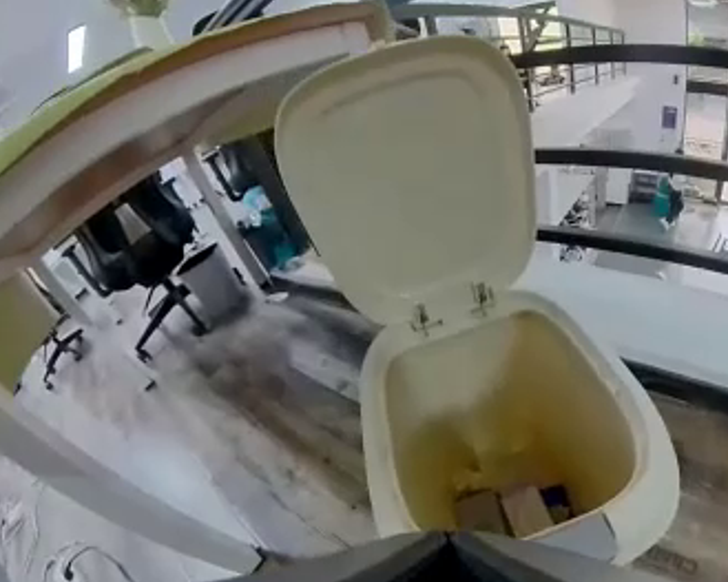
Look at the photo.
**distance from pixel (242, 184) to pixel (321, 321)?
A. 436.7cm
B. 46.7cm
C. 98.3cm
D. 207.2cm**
C

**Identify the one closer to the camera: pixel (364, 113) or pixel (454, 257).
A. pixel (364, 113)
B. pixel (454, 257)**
A

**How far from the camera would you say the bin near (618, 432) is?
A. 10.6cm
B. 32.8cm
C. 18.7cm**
C

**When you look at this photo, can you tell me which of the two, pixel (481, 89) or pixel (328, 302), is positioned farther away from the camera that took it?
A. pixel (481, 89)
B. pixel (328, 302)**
B

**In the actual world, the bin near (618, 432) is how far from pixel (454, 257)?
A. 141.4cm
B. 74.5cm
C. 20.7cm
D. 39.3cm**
C

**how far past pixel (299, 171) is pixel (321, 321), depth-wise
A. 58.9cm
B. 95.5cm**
B

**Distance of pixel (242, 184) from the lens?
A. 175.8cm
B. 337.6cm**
A

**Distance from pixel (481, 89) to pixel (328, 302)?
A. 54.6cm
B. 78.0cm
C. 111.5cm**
C

